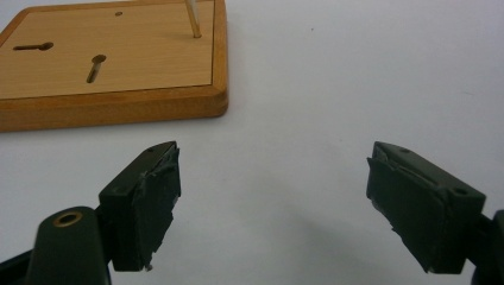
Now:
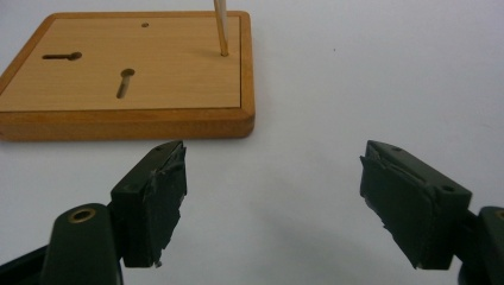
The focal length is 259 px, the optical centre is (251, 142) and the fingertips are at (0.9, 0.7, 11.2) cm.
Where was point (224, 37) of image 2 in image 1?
[194, 20]
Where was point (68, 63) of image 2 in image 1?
[39, 53]
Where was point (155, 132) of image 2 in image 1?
[126, 115]
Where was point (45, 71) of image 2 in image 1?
[15, 62]
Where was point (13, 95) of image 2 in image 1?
out of view
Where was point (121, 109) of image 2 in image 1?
[91, 93]
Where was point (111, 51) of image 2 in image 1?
[83, 40]
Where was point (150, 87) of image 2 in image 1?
[120, 70]
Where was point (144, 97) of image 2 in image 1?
[114, 81]
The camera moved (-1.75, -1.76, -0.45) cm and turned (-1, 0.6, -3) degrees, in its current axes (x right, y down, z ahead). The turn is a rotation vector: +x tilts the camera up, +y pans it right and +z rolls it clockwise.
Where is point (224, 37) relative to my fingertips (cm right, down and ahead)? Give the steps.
Same point in image 1: (194, 20)
Lens distortion: small
With the camera's turn undone = (194, 20) rotated by (1, -0.6, 3) degrees = (197, 11)
Shift in x = 197 - 224 = -27 px
Pixels from centre = 197 - 251 = -54 px
Depth = (focal length * move right - pixels from centre * move ahead) / shift = (259 * (-1.75) - (-54) * (-0.45)) / (-27) = (-453.25 - 24.3) / (-27) = -477.55 / (-27) = 17.7 cm
Right of the camera = (x - centre x) * depth / focal length = (224 - 251) * 17.7 / 259 = -1.8 cm
Down from the camera = (y - centre y) * depth / focal length = (37 - 142) * 17.7 / 259 = -7.2 cm
From the fingertips = (right, down, depth) - fingertips = (-1.8, -7.2, 17.7) - (0.9, 0.7, 11.2) = (-2.7, -7.9, 6.5) cm
Between the fingers? no
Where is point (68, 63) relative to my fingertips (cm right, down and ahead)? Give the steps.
Same point in image 1: (39, 53)
Lens distortion: small
With the camera's turn undone = (39, 53) rotated by (1, -0.6, 3) degrees = (38, 36)
Shift in x = 38 - 68 = -30 px
Pixels from centre = 38 - 251 = -213 px
Depth = (focal length * move right - pixels from centre * move ahead) / shift = (259 * (-1.75) - (-213) * (-0.45)) / (-30) = (-453.25 - 95.85) / (-30) = -549.1 / (-30) = 18.3 cm
Right of the camera: about -13.1 cm
Down from the camera: about -5.6 cm
From the fingertips = (right, down, depth) - fingertips = (-13.1, -5.6, 18.3) - (0.9, 0.7, 11.2) = (-14.0, -6.3, 7.1) cm
Between the fingers? no
